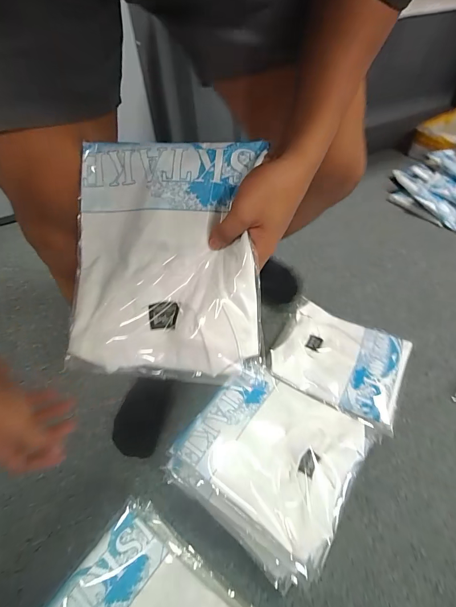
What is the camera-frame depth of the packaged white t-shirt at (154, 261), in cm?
37.6
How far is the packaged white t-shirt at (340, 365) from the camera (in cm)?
73.0
